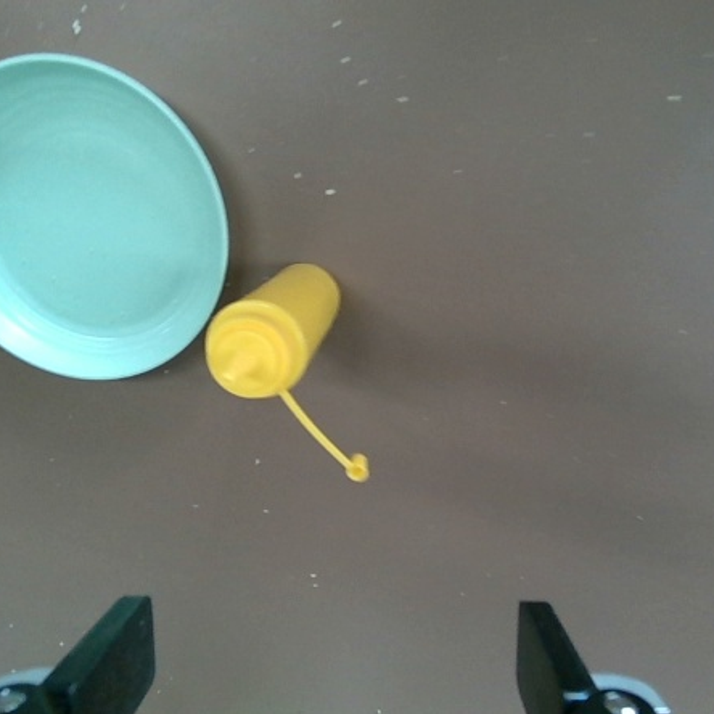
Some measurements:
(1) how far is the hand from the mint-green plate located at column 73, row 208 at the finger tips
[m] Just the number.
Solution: 0.356
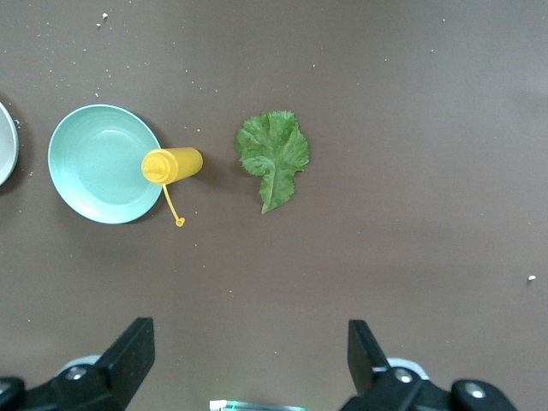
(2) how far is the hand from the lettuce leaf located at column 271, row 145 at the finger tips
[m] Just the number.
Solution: 0.417
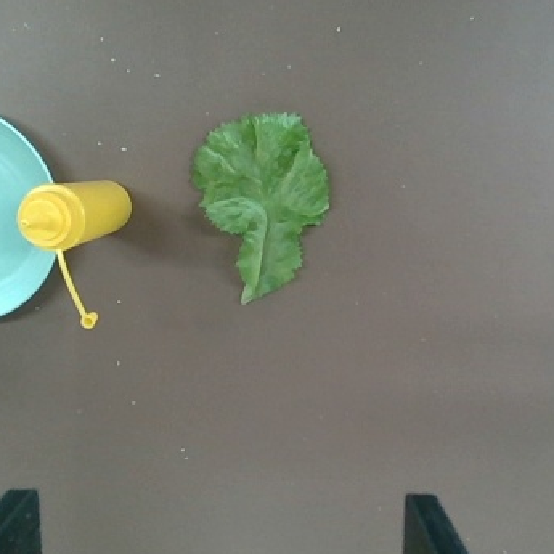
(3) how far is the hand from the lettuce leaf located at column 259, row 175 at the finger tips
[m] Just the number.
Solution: 0.417
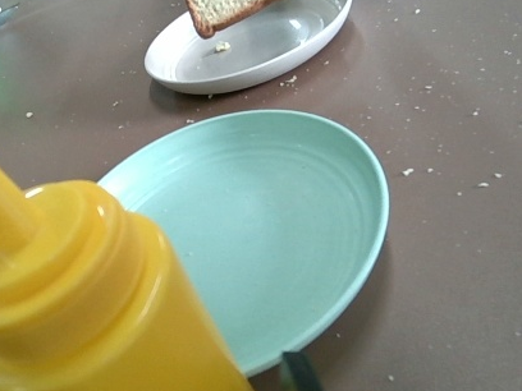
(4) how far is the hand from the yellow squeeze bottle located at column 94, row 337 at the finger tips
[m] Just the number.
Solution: 0.084
